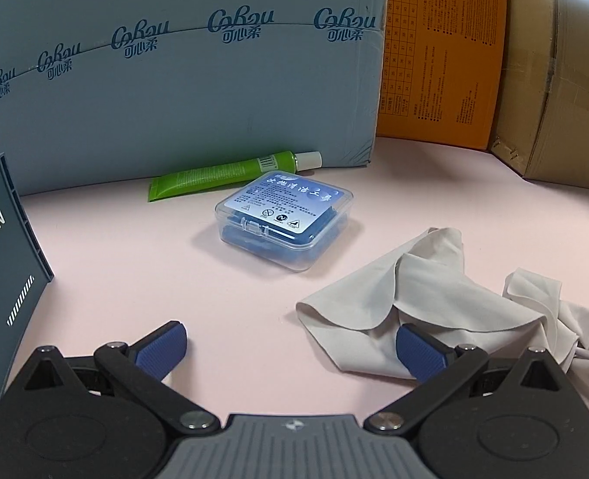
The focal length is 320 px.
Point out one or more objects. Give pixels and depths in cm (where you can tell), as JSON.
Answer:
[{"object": "taped brown cardboard box", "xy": [570, 89]}, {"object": "green tube", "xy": [226, 173], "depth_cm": 27.3}, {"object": "clear plastic case", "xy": [283, 220]}, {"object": "pale pink tabletop", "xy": [123, 237], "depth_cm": 21.6}, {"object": "crumpled grey cloth", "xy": [439, 302], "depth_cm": 14.1}, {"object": "orange box", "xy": [444, 55], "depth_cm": 33.2}]

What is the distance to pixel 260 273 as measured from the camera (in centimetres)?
19.0

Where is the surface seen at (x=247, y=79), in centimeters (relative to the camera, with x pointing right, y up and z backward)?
(-4.0, 13.6, -25.0)

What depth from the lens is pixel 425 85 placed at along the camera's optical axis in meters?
0.360

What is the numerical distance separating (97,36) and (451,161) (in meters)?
0.399

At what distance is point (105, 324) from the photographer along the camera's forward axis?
151 millimetres

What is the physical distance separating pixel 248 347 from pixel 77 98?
0.890 ft

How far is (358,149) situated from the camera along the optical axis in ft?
0.997

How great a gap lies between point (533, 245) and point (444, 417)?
0.241m

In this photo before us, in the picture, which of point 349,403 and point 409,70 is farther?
point 409,70

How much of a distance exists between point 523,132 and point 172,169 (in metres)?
0.415

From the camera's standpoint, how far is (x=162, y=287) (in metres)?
0.177

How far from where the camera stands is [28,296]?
0.484 ft

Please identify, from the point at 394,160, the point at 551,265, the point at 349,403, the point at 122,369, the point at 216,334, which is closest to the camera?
the point at 122,369

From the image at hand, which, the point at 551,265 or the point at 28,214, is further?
the point at 28,214

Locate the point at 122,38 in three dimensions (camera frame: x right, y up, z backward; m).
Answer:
(-0.147, 0.174, -0.209)

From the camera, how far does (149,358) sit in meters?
0.096

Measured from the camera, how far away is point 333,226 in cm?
20.9
